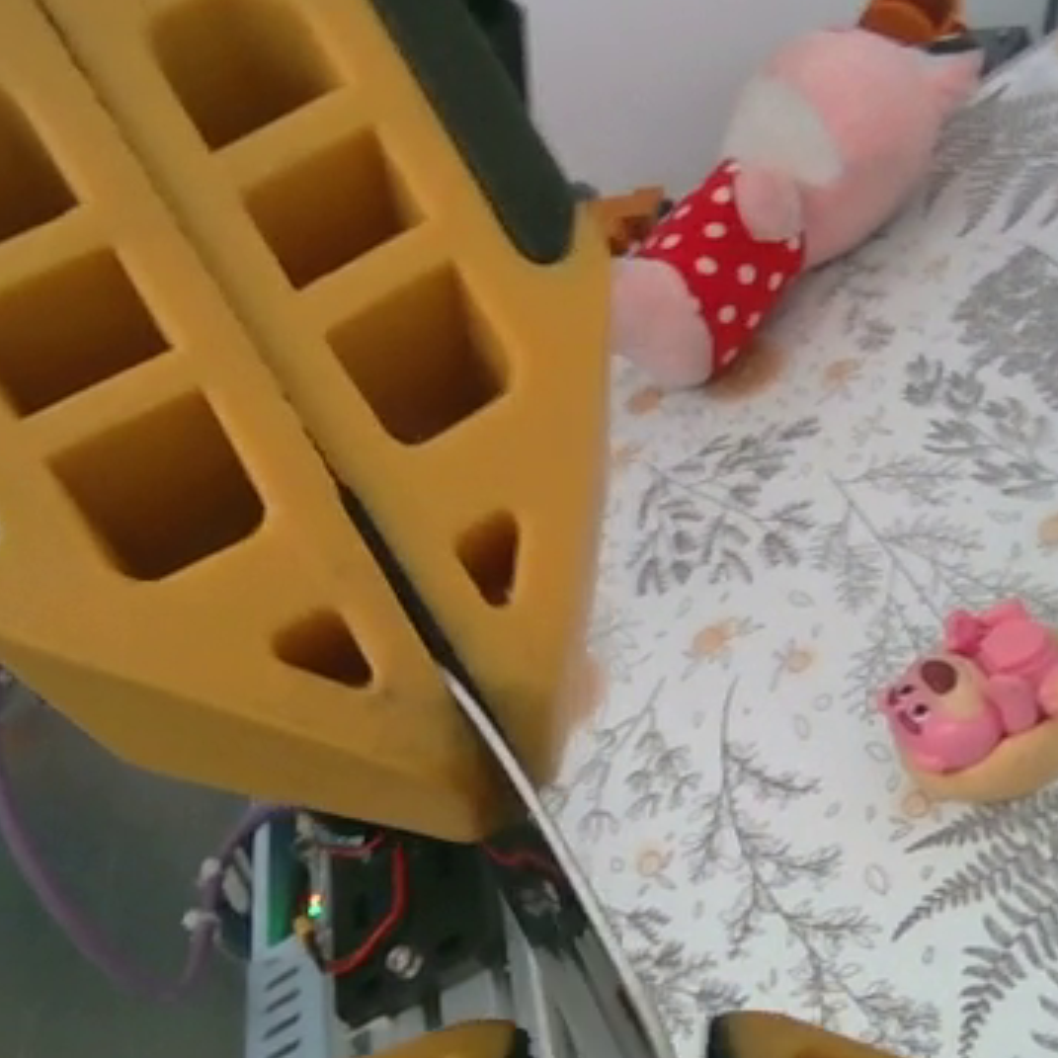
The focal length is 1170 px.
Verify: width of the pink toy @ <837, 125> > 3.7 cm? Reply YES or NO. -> YES
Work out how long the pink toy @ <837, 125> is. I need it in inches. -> 7.1 in
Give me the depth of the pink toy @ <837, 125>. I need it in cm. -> 49.3 cm
